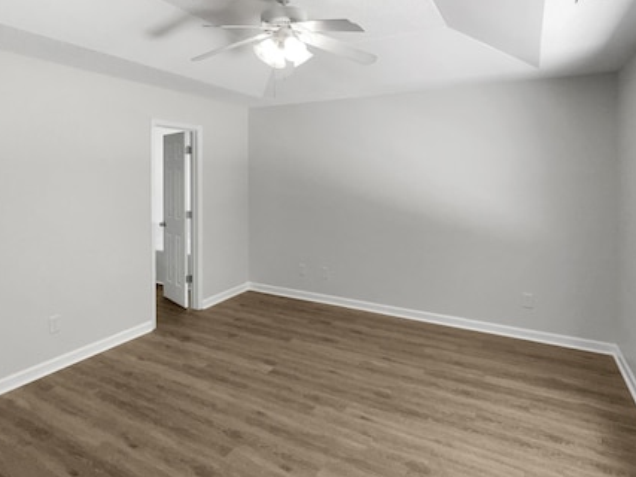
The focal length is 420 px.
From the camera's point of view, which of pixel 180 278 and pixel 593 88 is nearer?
pixel 593 88

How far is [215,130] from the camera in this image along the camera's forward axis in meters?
4.75

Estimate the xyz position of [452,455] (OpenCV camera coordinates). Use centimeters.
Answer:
(71, 118, 230)

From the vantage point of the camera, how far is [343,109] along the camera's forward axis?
187 inches

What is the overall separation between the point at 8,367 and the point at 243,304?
248 centimetres

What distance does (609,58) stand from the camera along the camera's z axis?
3172 millimetres

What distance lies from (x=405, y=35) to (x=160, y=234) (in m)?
4.65

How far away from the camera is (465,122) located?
4.17 meters

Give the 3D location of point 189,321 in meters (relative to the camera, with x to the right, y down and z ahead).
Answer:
(-1.38, 0.88, 4.32)

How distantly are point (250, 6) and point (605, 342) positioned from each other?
12.7 feet

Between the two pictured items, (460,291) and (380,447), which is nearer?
(380,447)

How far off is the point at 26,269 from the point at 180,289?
6.44ft

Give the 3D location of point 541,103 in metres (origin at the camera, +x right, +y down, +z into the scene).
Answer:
(1.95, -1.18, 3.86)

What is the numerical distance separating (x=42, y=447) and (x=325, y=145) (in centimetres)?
385

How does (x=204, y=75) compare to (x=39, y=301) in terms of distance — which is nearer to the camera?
(x=39, y=301)

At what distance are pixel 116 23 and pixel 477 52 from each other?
2577 mm

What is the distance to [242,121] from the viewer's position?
5208mm

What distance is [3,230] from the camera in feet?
9.01

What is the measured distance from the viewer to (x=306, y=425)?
253 centimetres

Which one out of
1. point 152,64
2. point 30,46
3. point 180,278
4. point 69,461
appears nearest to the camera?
point 69,461

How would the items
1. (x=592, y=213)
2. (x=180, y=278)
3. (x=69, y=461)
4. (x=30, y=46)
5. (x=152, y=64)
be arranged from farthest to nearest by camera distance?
(x=180, y=278) → (x=592, y=213) → (x=152, y=64) → (x=30, y=46) → (x=69, y=461)

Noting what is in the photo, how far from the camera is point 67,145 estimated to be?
3.13m

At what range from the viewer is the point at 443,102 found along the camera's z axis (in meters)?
4.25
